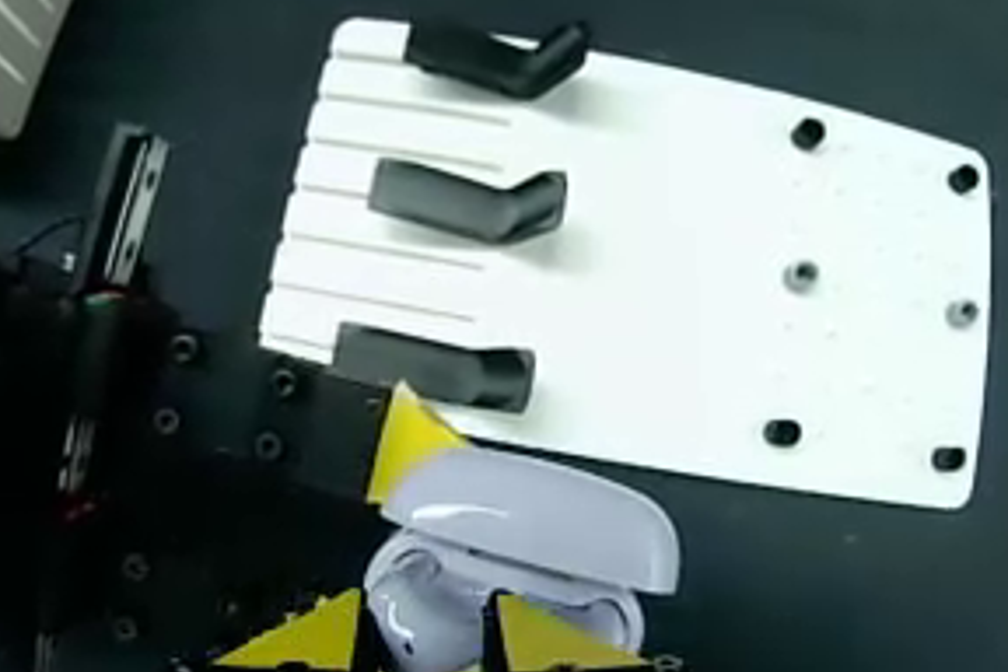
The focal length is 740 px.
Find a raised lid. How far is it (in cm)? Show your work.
Location: (540, 523)
Endpoints: (527, 562), (550, 463)
Span in pixels = sqrt((550 - 527)**2 + (562 - 463)**2) = 102 px
Physical span ~ 1.6 cm
Distance = focal length * physical span / span in pixels = 740 * 1.6 / 102 = 11.6 cm
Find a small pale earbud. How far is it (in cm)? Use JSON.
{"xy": [425, 614], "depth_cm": 10.9}
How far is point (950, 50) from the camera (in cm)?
28.0
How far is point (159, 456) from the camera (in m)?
0.133
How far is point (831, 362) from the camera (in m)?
0.257
